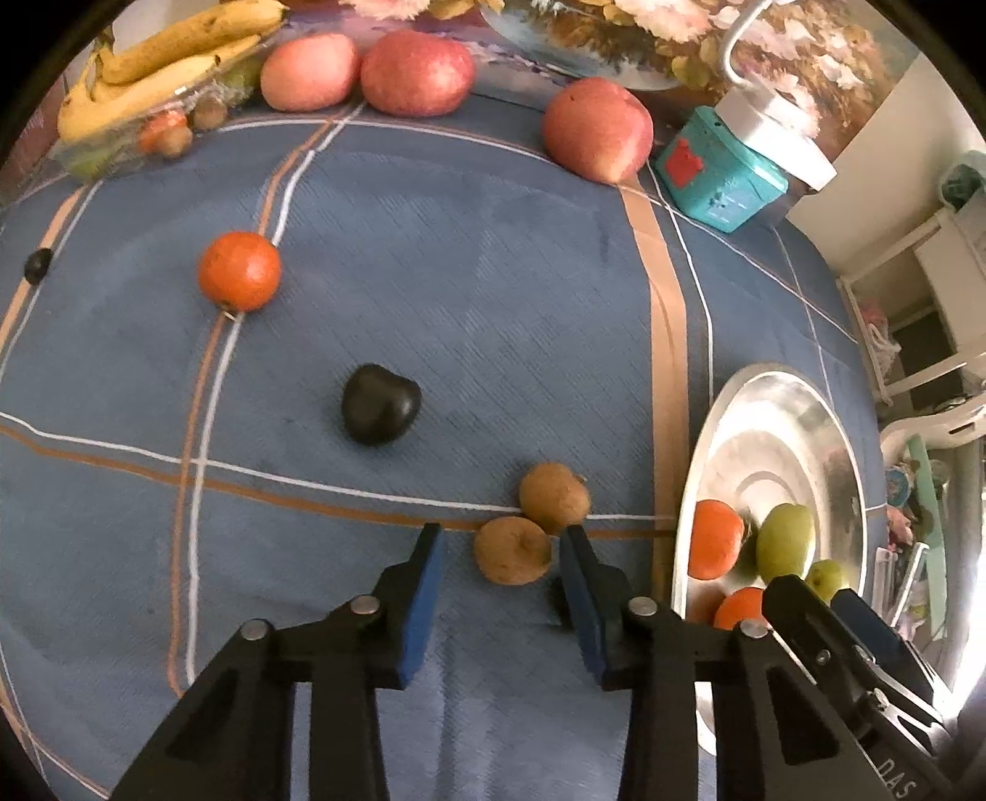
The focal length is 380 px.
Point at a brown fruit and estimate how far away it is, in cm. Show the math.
Location: (511, 549)
Opposite edges: (512, 516), (512, 585)
Size in the image = 585 - 516 = 69 px
True size ≈ 2.4 cm
Depth = focal length * true size / size in the image = 380 * 2.4 / 69 = 13.2 cm
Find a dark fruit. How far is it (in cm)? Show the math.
Location: (381, 402)
Opposite edges: (361, 443), (393, 373)
Size in the image = sqrt((393 - 361)^2 + (443 - 373)^2) = 77 px
True size ≈ 2.7 cm
Depth = focal length * true size / size in the image = 380 * 2.7 / 77 = 13.3 cm
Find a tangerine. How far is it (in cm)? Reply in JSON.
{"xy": [241, 265], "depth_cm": 10.7}
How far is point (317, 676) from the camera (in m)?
0.054
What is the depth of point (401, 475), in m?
0.135
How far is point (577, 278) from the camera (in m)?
0.177
